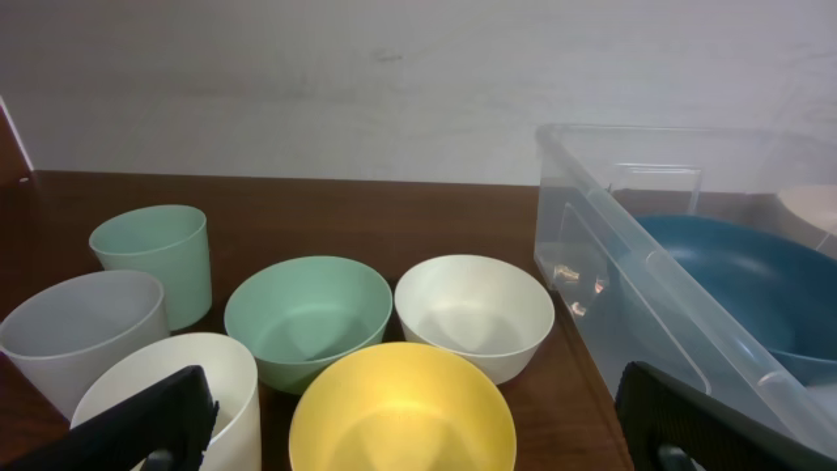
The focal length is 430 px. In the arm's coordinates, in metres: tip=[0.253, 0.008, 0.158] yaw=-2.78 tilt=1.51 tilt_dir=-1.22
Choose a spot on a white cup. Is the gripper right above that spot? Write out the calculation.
White cup: at (92, 319)
Spot straight below the gripper: below the image
Gap right in the image ≈ -0.208 m
Gap up in the image ≈ 0.145 m
Image right, in the arm's axes = (cos(yaw), sin(yaw)) = (cos(-2.78), sin(-2.78)) = (-0.935, -0.354)
Image up, in the arm's axes = (-sin(yaw), cos(yaw)) = (0.354, -0.935)
Move = gap right × image right + gap up × image up = -0.208 × (-0.935, -0.354) + 0.145 × (0.354, -0.935) = (0.246, -0.062) m
New position = tip + move = (0.253, 0.008) + (0.246, -0.062) = (0.499, -0.054) m
Distance to move = √(0.246² + (-0.062)²) = 0.254 m
Lined up (within 0.02 m)? 0.254 ≥ 0.02, so no
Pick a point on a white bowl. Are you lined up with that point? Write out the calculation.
White bowl: at (475, 308)
Spot straight below the gripper: below the image
Gap right in the image ≈ 0.058 m
Gap up in the image ≈ 0.232 m
Image right, in the arm's axes = (cos(yaw), sin(yaw)) = (cos(-2.78), sin(-2.78)) = (-0.935, -0.354)
Image up, in the arm's axes = (-sin(yaw), cos(yaw)) = (0.354, -0.935)
Move = gap right × image right + gap up × image up = 0.058 × (-0.935, -0.354) + 0.232 × (0.354, -0.935) = (0.028, -0.237) m
New position = tip + move = (0.253, 0.008) + (0.028, -0.237) = (0.281, -0.229) m
Distance to move = √(0.028² + (-0.237)²) = 0.239 m
Lined up (within 0.02 m)? 0.239 ≥ 0.02, so no
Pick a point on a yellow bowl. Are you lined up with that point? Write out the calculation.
Yellow bowl: at (402, 411)
Spot straight below the gripper: below the image
Gap right in the image ≈ -0.004 m
Gap up in the image ≈ 0.122 m
Image right, in the arm's axes = (cos(yaw), sin(yaw)) = (cos(-2.78), sin(-2.78)) = (-0.935, -0.354)
Image up, in the arm's axes = (-sin(yaw), cos(yaw)) = (0.354, -0.935)
Move = gap right × image right + gap up × image up = -0.004 × (-0.935, -0.354) + 0.122 × (0.354, -0.935) = (0.047, -0.113) m
New position = tip + move = (0.253, 0.008) + (0.047, -0.113) = (0.300, -0.105) m
Distance to move = √(0.047² + (-0.113)²) = 0.122 m
Lined up (within 0.02 m)? 0.122 ≥ 0.02, so no
